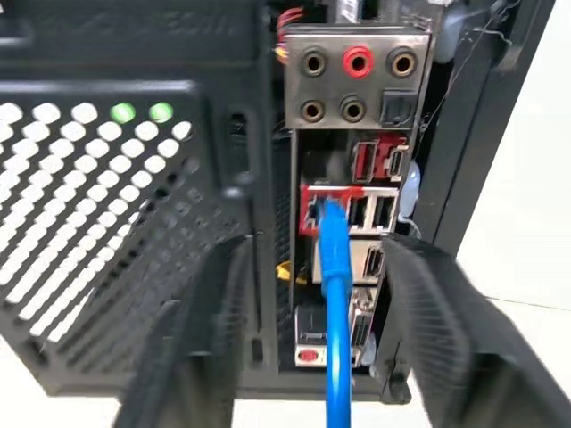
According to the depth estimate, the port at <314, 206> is 12 centimetres from the camera.
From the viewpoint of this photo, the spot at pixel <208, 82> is 10 centimetres away.
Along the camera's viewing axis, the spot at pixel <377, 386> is 19 centimetres out.
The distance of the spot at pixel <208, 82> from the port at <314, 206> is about 5 centimetres.
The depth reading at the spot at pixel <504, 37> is 9 centimetres.
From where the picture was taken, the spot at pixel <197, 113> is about 10 centimetres away.
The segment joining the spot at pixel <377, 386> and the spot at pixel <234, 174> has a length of 14 centimetres.
